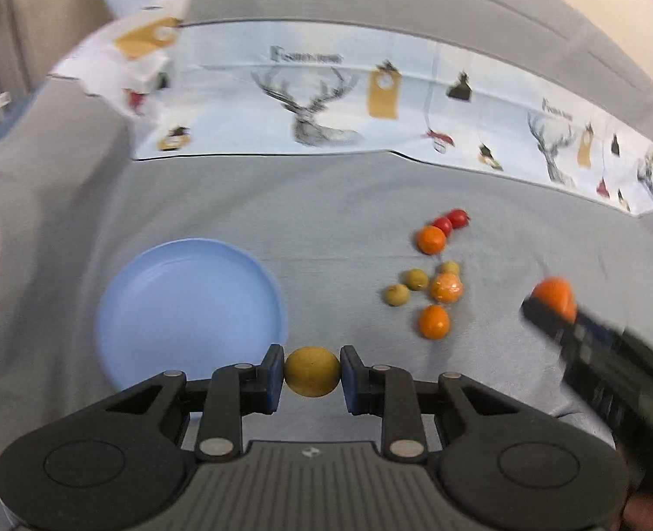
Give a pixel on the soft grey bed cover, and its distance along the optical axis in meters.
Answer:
(345, 201), 0.445 meters

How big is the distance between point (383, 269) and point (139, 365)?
29.6cm

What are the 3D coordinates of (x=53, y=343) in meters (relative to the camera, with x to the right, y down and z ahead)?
(-0.279, 0.078, 0.236)

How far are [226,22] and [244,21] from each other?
0.032 meters

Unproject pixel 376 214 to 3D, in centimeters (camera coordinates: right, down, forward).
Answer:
(6.9, -7.1, 44.2)

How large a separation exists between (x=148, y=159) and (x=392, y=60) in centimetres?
46.4

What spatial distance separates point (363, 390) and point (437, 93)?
2.090 ft

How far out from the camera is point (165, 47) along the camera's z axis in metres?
0.407

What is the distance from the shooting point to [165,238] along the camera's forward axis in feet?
1.181

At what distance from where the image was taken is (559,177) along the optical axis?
627mm

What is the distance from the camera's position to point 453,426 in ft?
0.239

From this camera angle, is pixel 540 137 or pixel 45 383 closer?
pixel 45 383

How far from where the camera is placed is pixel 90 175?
11.79 inches

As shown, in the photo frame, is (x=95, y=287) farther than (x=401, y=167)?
No

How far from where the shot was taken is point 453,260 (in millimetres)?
421

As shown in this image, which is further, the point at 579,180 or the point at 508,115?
the point at 579,180

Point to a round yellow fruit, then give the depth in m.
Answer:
(312, 372), 0.130 m

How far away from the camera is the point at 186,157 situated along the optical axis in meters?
0.450

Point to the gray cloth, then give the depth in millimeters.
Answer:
(323, 210), 430 millimeters

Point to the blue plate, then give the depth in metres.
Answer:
(158, 328), 0.294 metres

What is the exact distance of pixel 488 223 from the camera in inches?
18.81
